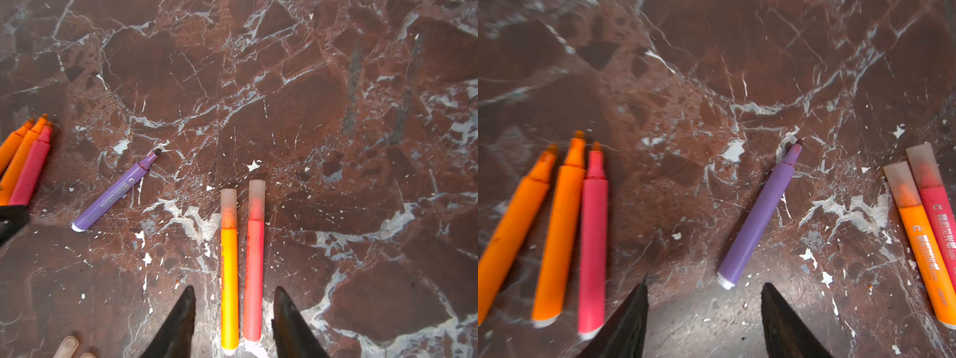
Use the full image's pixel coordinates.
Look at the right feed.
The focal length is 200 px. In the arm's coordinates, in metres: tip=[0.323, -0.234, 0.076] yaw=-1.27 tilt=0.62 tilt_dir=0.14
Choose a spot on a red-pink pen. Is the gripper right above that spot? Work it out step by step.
Red-pink pen: pixel (592, 243)
Going straight down, the gripper lands at: (694, 262)
Offset right in the picture ≈ -0.069 m
Offset up in the picture ≈ 0.017 m
Picture right, in the arm's axes = (cos(yaw), sin(yaw)) = (cos(-1.27), sin(-1.27)) = (0.296, -0.955)
Picture up, in the arm's axes = (-sin(yaw), cos(yaw)) = (0.955, 0.296)
Move = offset right × picture right + offset up × picture up = -0.069 × (0.296, -0.955) + 0.017 × (0.955, 0.296) = (-0.004, 0.071) m
Target = tip + move = (0.323, -0.234) + (-0.004, 0.071) = (0.319, -0.163) m
Length of the move = √((-0.004)² + 0.071²) = 0.071 m
Lined up (within 0.02 m)? 0.071 ≥ 0.02, so no
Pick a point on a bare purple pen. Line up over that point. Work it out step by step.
Bare purple pen: pixel (759, 215)
Going straight down, the gripper lands at: (694, 262)
Offset right in the picture ≈ 0.048 m
Offset up in the picture ≈ 0.033 m
Picture right, in the arm's axes = (cos(yaw), sin(yaw)) = (cos(-1.27), sin(-1.27)) = (0.296, -0.955)
Picture up, in the arm's axes = (-sin(yaw), cos(yaw)) = (0.955, 0.296)
Move = offset right × picture right + offset up × picture up = 0.048 × (0.296, -0.955) + 0.033 × (0.955, 0.296) = (0.046, -0.036) m
Target = tip + move = (0.323, -0.234) + (0.046, -0.036) = (0.369, -0.270) m
Length of the move = √(0.046² + (-0.036)²) = 0.058 m
Lined up already (within 0.02 m)? 0.058 ≥ 0.02, so no
